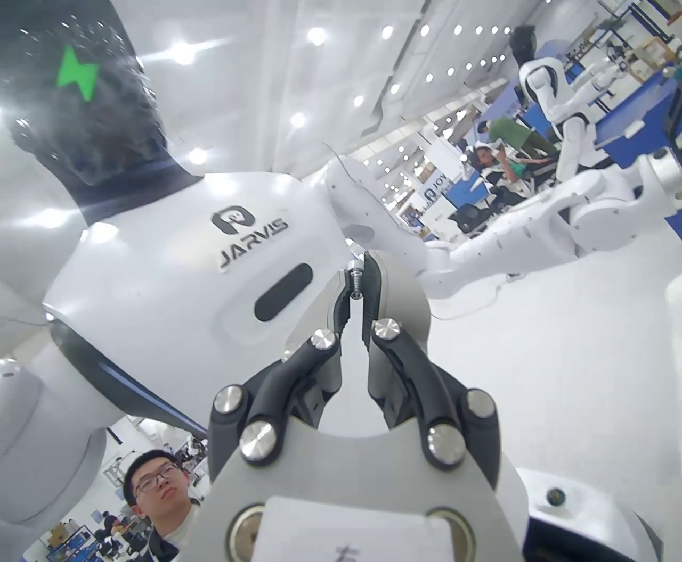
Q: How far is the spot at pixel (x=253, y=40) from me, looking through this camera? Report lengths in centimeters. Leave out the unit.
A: 270.0
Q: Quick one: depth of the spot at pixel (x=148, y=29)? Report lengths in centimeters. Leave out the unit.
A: 209.1
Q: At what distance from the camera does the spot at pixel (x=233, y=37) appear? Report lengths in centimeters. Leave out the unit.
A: 256.9
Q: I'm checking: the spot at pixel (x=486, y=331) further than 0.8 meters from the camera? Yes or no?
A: Yes.
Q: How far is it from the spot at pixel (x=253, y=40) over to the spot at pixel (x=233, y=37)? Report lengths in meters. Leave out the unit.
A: 0.224
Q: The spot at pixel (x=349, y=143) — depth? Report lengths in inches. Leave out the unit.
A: 200.8
